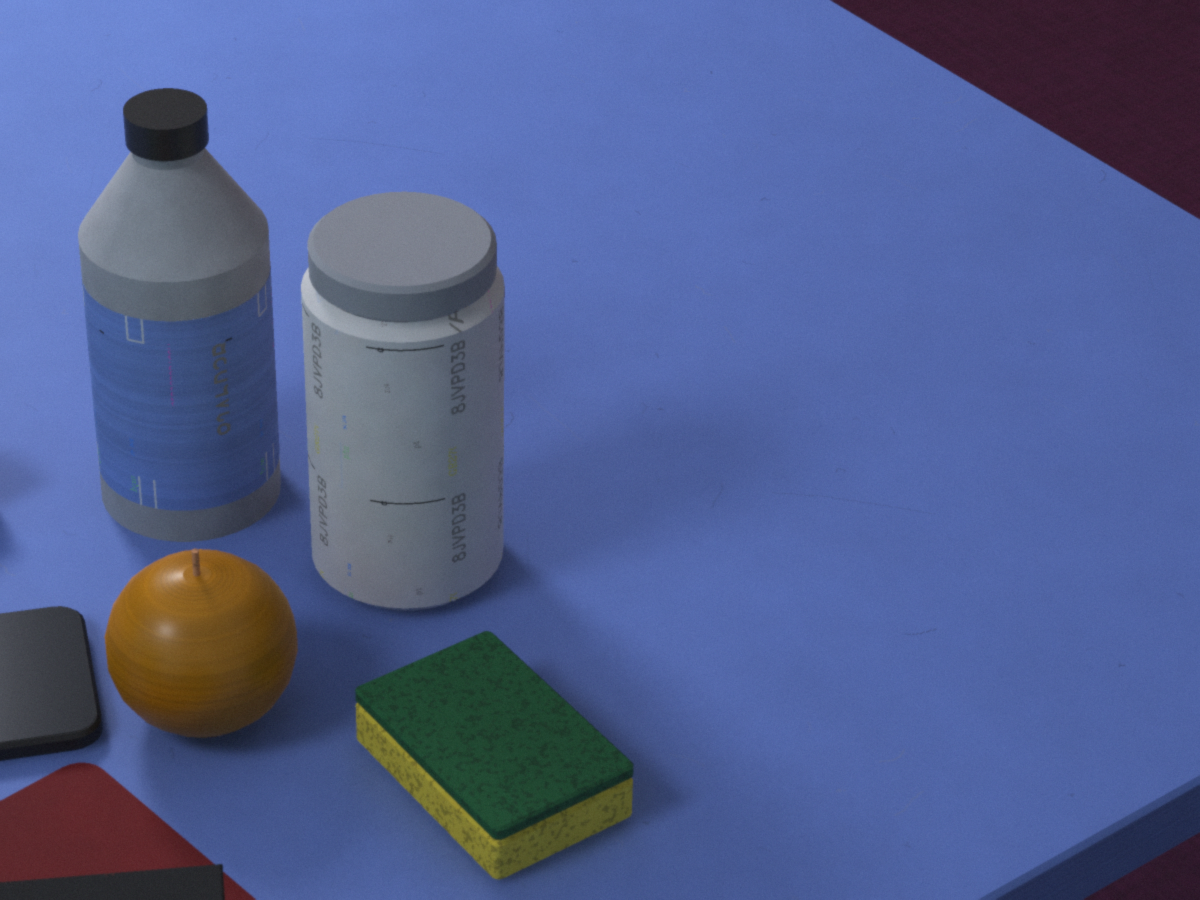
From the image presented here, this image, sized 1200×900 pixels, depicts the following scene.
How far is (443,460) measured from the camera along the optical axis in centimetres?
108.1

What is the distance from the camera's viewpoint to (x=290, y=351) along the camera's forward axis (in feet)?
4.137

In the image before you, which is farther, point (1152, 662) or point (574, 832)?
point (1152, 662)

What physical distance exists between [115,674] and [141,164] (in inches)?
7.28

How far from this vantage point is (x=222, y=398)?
3.681ft

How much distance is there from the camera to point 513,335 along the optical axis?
4.182ft

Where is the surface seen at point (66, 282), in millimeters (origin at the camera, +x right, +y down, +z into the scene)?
(-229, -72, 1300)

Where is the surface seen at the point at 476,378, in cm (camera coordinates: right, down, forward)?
(-4.4, -2.5, 107.0)

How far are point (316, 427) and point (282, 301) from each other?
213mm

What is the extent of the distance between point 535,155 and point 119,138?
19.3 cm

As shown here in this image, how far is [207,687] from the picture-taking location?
40.50 inches

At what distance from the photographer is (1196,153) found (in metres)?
2.821

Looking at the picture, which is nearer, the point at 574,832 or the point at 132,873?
the point at 132,873

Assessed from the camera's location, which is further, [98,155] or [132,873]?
[98,155]

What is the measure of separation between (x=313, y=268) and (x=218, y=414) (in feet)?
0.313

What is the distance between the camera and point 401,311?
1.043m

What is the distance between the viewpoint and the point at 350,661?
43.31 inches
